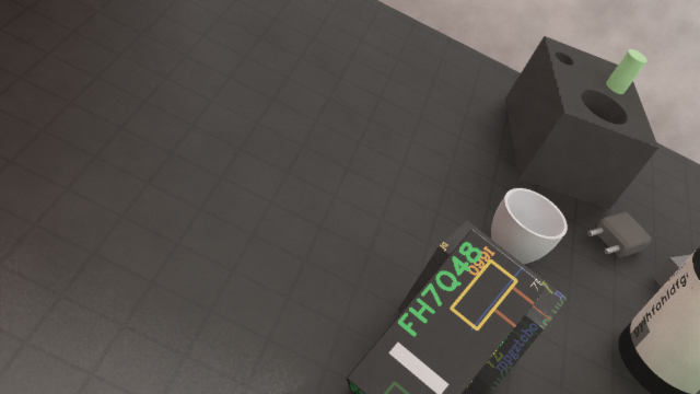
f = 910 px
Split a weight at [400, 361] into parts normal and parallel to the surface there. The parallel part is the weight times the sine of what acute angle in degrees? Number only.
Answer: 38
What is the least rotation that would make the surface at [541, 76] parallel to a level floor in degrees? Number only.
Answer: 90
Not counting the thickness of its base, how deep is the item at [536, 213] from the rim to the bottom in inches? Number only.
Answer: 1.1
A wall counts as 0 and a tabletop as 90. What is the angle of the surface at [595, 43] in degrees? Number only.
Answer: 0
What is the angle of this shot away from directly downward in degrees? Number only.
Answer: 53
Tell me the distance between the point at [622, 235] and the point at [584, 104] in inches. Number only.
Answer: 4.2
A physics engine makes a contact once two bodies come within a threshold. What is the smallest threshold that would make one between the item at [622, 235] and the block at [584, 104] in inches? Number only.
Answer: 0.7
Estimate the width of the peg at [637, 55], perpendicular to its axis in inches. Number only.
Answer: 0.7
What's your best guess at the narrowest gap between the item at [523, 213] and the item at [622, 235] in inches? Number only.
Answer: 2.1
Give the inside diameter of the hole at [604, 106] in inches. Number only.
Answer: 1.7
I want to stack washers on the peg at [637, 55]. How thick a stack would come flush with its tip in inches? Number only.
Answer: 1.3
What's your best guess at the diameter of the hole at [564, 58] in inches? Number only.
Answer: 0.7
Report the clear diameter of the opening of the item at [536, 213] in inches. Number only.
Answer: 1.8
